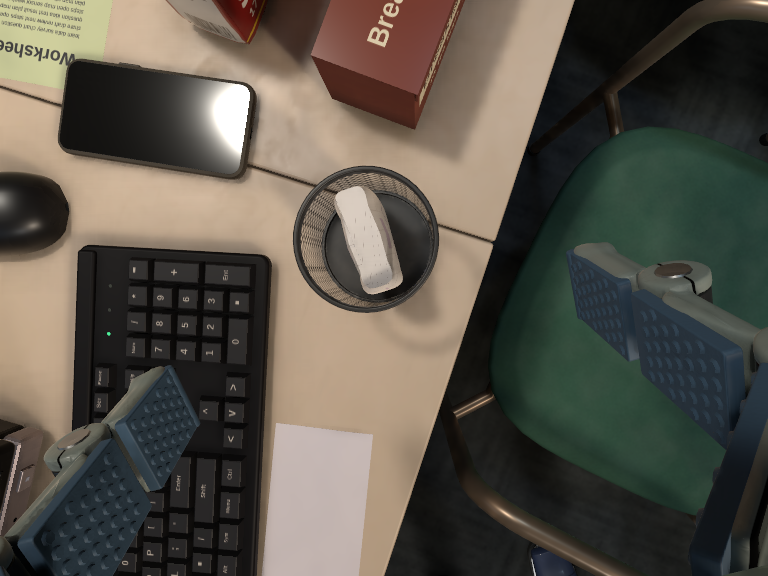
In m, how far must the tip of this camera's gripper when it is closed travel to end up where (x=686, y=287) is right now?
0.091

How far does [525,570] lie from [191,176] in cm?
112.4

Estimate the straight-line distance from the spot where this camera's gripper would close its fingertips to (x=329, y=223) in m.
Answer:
0.216

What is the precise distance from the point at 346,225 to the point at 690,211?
526mm

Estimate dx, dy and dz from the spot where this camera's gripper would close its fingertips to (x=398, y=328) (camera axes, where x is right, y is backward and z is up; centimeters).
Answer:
(1.4, -21.2, -1.2)

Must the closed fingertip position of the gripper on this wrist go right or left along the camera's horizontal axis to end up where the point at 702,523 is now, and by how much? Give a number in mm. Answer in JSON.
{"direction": "right", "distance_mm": 43}

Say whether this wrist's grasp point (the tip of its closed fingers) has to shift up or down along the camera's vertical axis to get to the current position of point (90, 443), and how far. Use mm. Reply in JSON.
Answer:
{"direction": "down", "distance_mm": 22}

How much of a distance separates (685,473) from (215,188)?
64.9 centimetres

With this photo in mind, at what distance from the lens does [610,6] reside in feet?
3.518

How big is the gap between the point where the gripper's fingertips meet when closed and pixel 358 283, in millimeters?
212

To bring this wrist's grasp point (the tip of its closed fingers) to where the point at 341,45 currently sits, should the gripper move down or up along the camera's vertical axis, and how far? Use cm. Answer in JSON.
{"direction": "up", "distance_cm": 16.1}

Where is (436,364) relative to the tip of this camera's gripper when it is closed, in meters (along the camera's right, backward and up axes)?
(0.043, -0.212, -0.039)

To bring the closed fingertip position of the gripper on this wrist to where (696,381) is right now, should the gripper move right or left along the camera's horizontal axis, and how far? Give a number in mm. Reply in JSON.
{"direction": "right", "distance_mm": 67}

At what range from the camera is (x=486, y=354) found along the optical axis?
111.5 cm

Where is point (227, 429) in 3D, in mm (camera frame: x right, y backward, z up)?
(-114, -370, -103)

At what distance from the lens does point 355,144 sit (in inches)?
14.91

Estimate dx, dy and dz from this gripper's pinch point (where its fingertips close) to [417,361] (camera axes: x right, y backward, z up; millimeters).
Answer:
(28, -212, -37)

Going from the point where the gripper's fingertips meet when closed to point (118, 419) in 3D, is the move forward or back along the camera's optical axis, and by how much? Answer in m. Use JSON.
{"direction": "back", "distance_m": 0.027}

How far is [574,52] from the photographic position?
3.544 ft

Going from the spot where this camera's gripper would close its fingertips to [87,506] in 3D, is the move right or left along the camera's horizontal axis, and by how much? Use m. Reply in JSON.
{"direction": "left", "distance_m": 0.066}
